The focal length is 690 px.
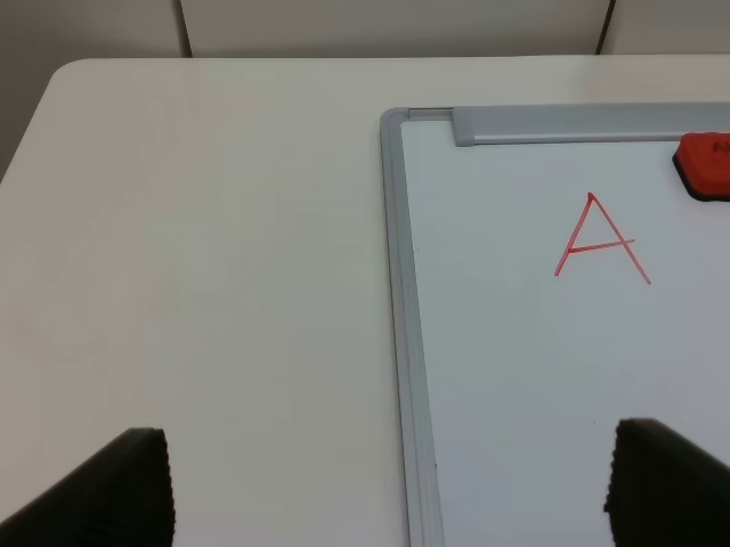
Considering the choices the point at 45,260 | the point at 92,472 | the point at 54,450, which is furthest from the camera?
the point at 45,260

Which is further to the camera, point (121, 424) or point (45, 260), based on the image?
point (45, 260)

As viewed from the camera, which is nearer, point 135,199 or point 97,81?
point 135,199

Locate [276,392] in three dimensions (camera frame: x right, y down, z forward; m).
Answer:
(-0.051, 0.072, 0.407)

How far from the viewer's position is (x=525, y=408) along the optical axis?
15.80 inches

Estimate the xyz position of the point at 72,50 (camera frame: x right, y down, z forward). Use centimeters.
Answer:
(-27.3, -20.6, 65.6)

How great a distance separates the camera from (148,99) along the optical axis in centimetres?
59.5

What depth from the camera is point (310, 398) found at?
1.328 ft

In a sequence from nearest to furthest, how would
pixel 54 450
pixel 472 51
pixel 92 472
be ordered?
pixel 92 472, pixel 54 450, pixel 472 51

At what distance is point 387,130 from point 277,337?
0.22 metres

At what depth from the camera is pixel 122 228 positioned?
0.49m

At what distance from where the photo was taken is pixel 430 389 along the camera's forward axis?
409mm

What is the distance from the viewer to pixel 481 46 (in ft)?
2.21

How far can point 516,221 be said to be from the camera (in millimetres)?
502

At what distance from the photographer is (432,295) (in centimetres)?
45.7

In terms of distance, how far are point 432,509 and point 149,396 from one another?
0.17 m

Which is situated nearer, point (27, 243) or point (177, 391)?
point (177, 391)

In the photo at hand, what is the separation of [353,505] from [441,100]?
0.36m

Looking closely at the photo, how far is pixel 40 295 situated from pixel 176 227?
99mm

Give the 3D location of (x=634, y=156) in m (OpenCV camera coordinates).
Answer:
(0.213, -0.090, 0.551)

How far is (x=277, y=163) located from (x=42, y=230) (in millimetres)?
175

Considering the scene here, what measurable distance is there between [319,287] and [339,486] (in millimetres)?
138

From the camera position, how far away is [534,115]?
0.58 meters
